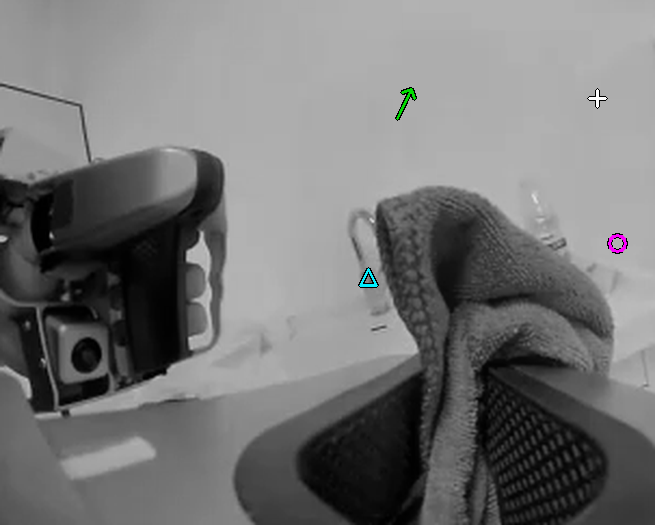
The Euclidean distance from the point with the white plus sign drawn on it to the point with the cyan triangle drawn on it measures 79 cm.
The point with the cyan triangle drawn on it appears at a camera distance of 85 cm.
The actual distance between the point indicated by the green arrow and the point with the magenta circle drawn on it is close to 71 cm.
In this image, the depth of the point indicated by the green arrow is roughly 77 cm.
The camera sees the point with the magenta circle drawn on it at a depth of 62 cm.
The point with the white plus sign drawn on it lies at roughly 58 cm from the camera.
